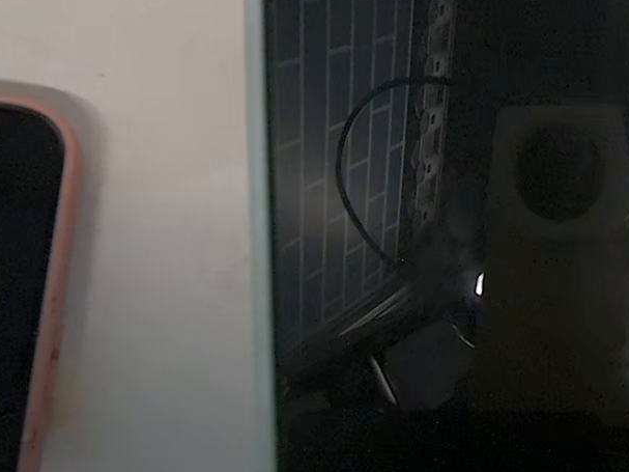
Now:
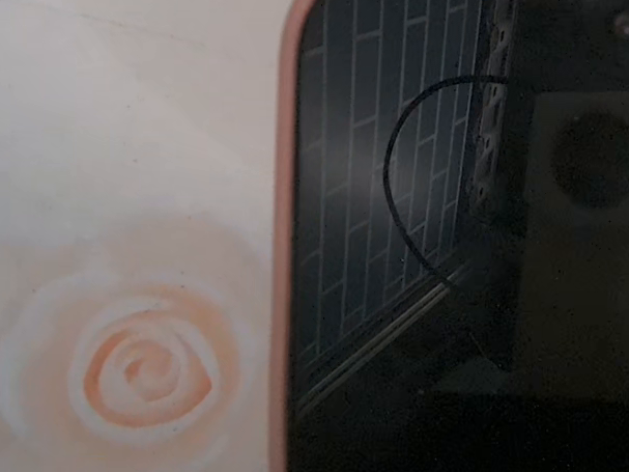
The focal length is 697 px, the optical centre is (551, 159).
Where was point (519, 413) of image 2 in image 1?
moved
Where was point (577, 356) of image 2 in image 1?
moved
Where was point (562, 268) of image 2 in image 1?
moved
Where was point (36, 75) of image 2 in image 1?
out of view
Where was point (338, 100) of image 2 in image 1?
moved
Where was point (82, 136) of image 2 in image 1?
out of view
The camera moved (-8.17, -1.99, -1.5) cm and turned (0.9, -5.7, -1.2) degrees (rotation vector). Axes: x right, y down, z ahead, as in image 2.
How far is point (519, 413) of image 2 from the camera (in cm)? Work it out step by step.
In image 1: it moved, so can't triangulate
Depth by eye ≈ 7.9 cm
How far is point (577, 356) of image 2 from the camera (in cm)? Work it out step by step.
In image 1: it moved, so can't triangulate
Depth by eye ≈ 7.9 cm
